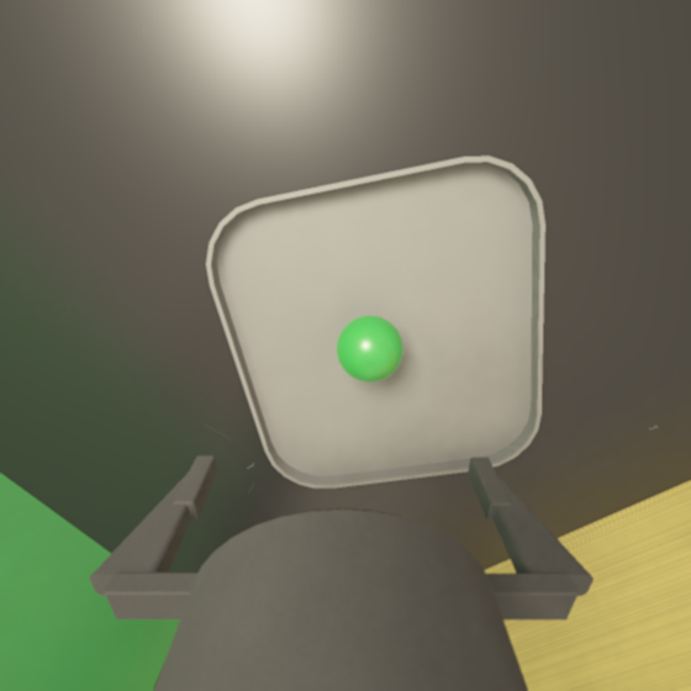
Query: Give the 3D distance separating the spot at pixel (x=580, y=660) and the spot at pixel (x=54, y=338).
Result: about 65.8 cm
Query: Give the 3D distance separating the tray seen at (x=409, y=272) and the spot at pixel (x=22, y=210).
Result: about 23.0 cm
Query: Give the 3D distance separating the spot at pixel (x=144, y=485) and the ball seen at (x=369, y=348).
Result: about 22.9 cm
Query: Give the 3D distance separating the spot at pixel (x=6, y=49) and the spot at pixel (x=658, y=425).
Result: about 44.9 cm
